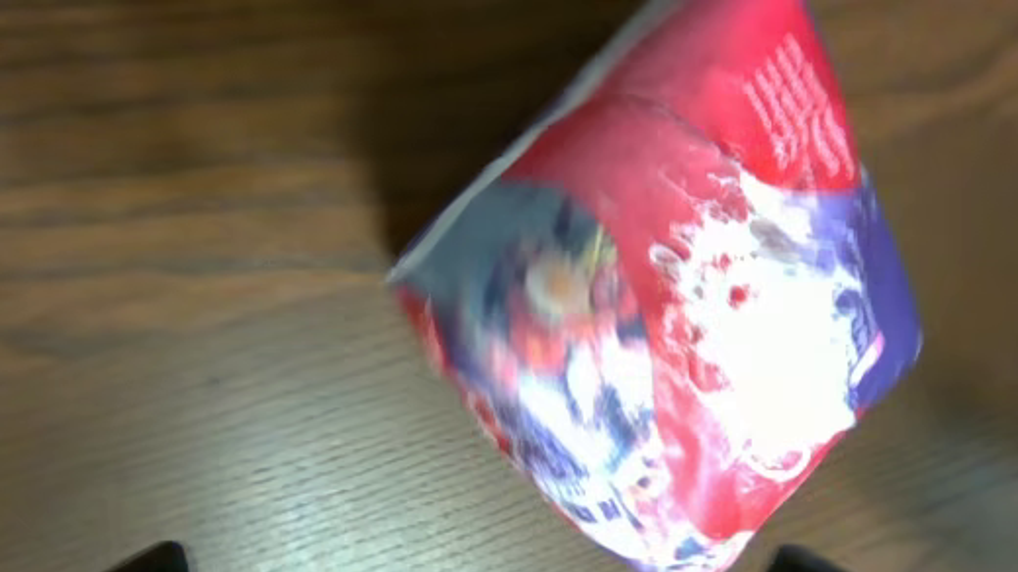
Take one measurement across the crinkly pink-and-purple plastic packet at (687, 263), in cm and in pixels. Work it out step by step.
Physical size ≈ 10.5 cm
Edge pixels: (541, 120), (853, 426)
Apparent size = √((853 − 541)² + (426 − 120)²) = 437 px
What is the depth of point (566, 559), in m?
0.23
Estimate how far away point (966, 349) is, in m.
0.27
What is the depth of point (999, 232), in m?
0.26
